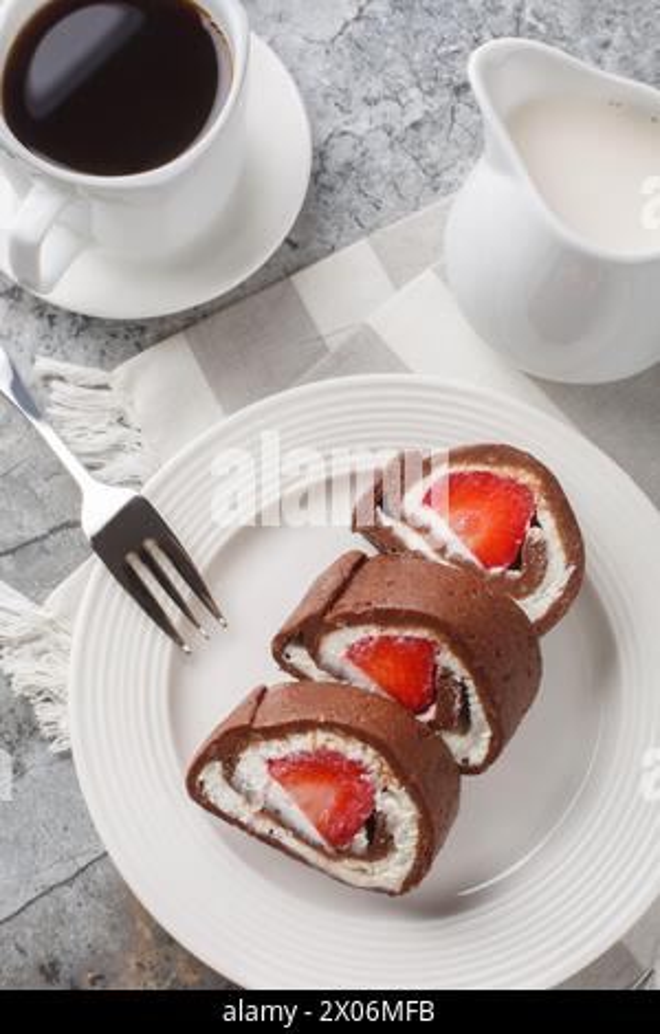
[INFO] straight-line distance the chocolate roll cake slice near (333,782) to the strawberry slice near (485,513): 11cm
[INFO] the chocolate roll cake slice near (333,782) camera distance: 76cm
[INFO] the strawberry slice near (485,513) z distance from camera: 78cm
[INFO] depth of pixel (207,49): 78cm
[INFO] pixel (610,27) z distance from camera: 85cm
